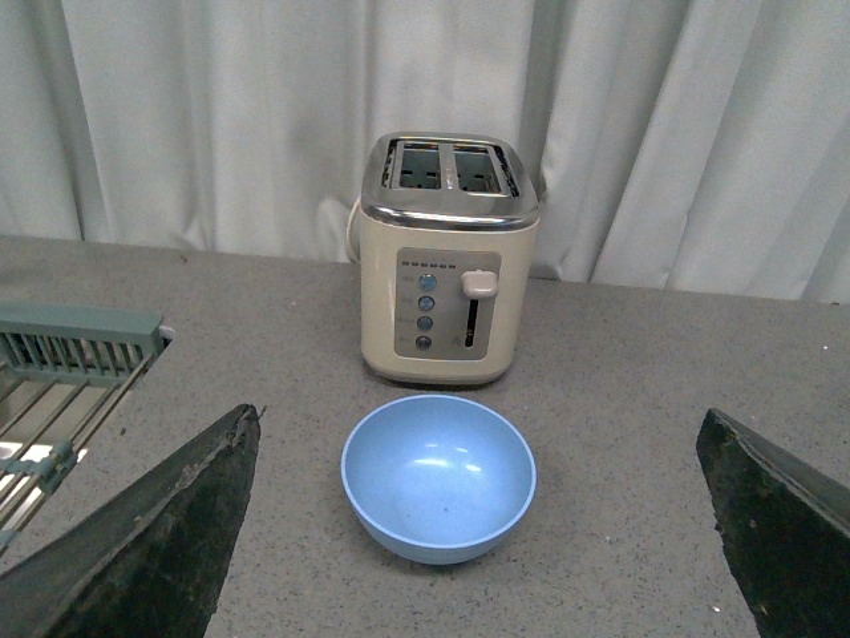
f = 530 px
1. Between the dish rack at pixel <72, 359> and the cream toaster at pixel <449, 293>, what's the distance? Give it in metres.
~0.459m
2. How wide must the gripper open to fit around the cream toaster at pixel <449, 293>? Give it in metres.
0.146m or so.
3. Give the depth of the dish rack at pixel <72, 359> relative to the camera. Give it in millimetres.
Estimated at 605mm.
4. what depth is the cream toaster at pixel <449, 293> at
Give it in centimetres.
It's about 44.8cm away.
